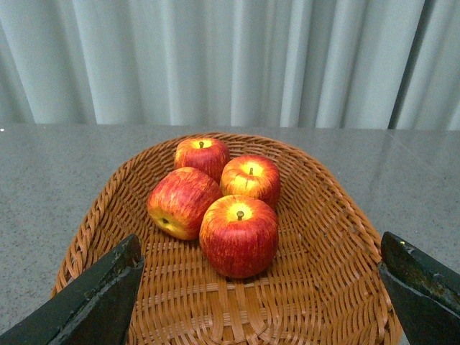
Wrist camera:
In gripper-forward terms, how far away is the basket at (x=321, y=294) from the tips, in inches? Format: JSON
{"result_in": 3.1}

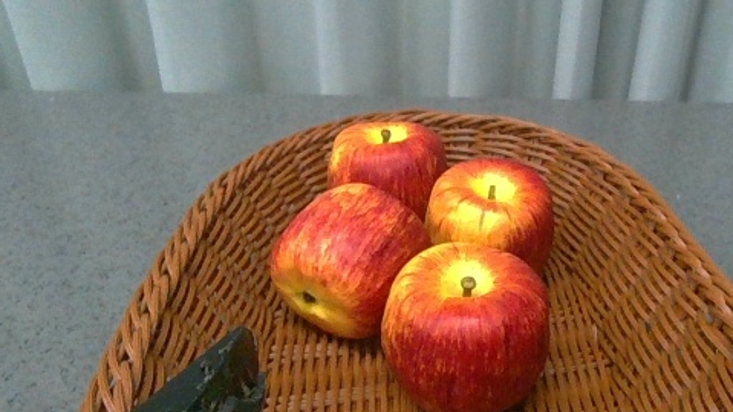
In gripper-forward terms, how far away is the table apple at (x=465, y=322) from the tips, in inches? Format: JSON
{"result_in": 3.7}

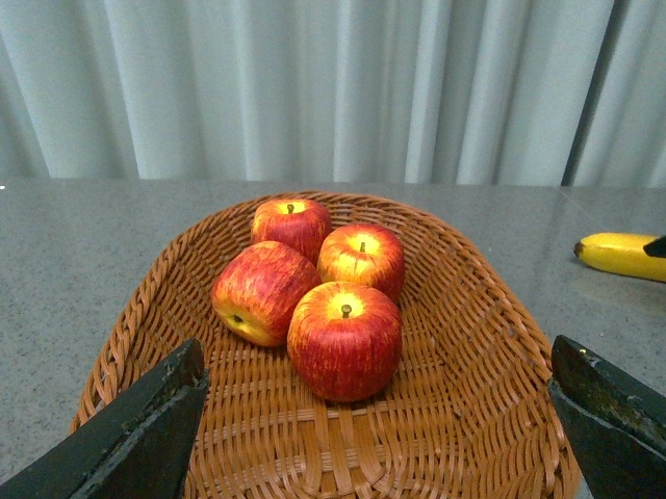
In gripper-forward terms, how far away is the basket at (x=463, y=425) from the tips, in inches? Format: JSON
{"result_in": 3.1}

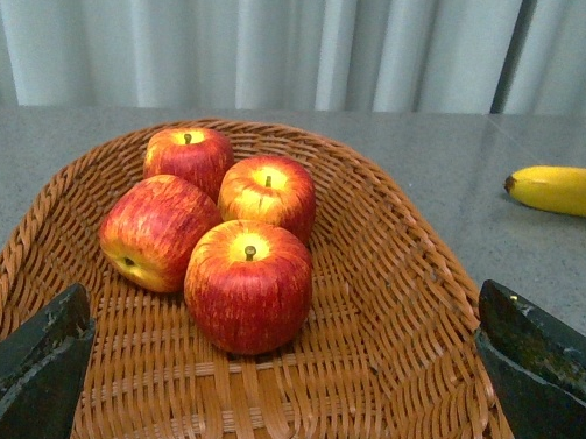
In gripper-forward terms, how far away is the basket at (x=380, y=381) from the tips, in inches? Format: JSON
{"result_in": 3.1}

